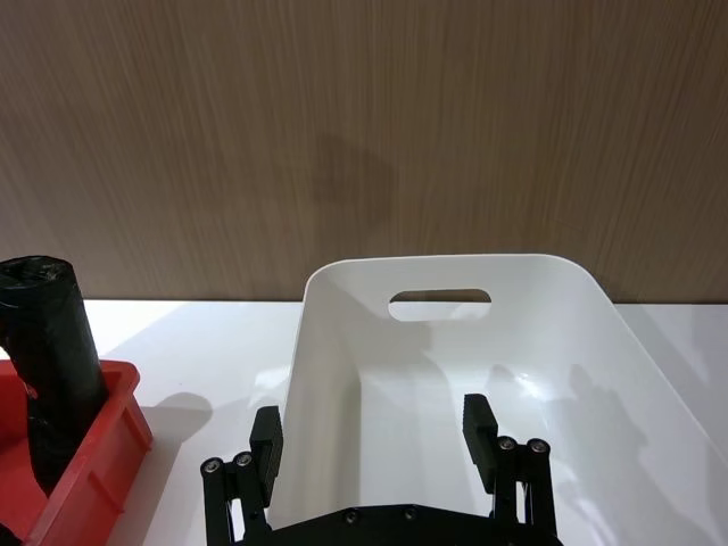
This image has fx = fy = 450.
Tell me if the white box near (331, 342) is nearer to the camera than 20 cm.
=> No.
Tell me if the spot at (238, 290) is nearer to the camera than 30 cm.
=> No.
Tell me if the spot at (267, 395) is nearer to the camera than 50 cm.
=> Yes.
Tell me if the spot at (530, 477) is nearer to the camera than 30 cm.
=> Yes.
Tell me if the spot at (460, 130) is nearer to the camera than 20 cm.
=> No.
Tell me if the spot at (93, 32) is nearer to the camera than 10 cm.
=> No.
